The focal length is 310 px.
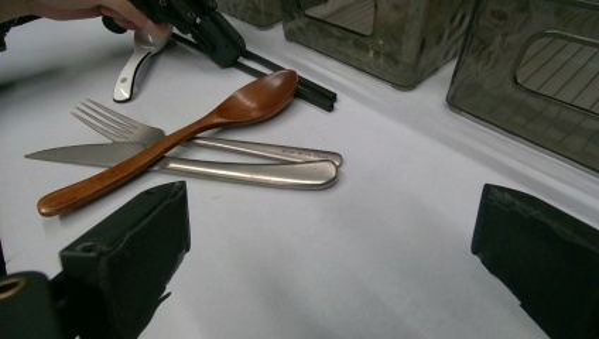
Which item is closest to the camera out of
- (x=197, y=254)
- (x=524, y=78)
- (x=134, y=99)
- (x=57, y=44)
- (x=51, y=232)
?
(x=197, y=254)

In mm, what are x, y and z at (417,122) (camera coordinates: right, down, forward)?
(78, -31, 203)

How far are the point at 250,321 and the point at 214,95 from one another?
0.599ft

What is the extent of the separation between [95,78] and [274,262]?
0.276 metres

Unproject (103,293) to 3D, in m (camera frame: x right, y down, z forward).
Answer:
(-0.034, 0.021, 0.052)

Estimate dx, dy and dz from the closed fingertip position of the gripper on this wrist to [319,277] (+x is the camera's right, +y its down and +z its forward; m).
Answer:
(0.001, 0.043, 0.029)

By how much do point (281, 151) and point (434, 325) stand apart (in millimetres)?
122

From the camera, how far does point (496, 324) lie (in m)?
0.121

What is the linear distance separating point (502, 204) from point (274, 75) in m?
0.182

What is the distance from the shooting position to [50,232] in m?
0.177

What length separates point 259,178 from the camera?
0.181 meters

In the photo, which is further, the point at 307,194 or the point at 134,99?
the point at 134,99

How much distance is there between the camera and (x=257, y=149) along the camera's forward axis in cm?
19.7

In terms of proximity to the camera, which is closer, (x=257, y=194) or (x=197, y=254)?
(x=197, y=254)

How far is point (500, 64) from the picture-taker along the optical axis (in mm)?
167

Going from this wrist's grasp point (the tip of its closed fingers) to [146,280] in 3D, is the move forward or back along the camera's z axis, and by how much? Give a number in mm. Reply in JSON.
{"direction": "back", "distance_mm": 50}

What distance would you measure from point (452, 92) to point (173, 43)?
28.6 centimetres

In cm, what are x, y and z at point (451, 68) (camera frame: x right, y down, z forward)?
(11.8, -7.8, 23.7)

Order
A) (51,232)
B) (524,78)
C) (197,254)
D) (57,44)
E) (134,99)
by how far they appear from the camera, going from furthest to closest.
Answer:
(57,44) → (134,99) → (524,78) → (51,232) → (197,254)

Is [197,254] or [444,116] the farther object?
[444,116]

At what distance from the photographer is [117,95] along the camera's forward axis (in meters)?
0.261

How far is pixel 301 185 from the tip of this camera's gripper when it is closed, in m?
0.063

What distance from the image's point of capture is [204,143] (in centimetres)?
20.8

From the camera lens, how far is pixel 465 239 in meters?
0.145

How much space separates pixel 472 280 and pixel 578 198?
0.246ft

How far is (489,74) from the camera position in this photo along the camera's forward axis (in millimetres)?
174

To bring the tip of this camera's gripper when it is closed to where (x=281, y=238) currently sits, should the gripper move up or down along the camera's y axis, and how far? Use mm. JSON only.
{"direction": "down", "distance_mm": 29}
